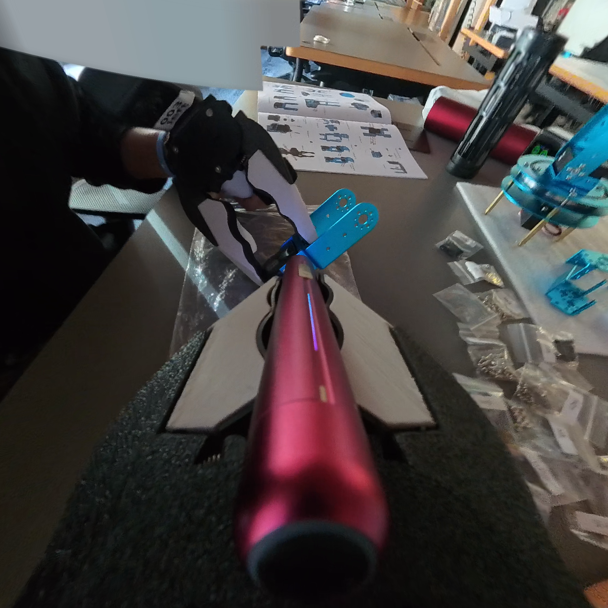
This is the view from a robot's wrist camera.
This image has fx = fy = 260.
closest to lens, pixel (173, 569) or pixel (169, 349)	pixel (173, 569)
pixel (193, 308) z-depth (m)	0.23
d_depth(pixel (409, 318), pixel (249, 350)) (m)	0.17
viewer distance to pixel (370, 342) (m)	0.09
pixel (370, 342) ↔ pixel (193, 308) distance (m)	0.19
